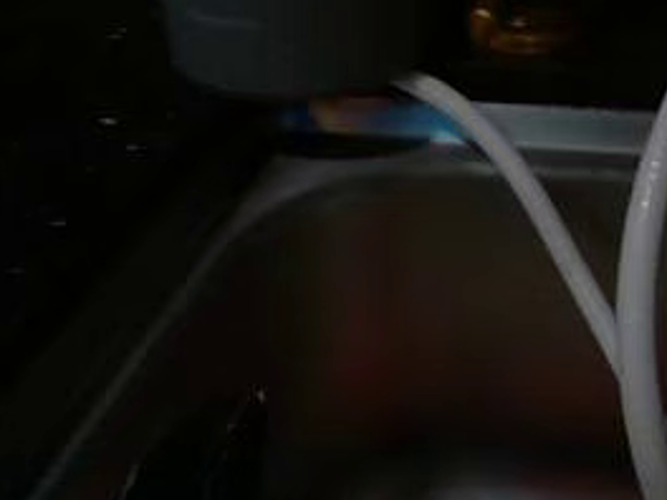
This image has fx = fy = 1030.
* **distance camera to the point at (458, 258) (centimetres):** 42
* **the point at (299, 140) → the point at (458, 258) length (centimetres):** 8
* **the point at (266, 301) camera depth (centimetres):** 39
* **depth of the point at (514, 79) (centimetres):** 42
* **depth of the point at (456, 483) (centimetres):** 47
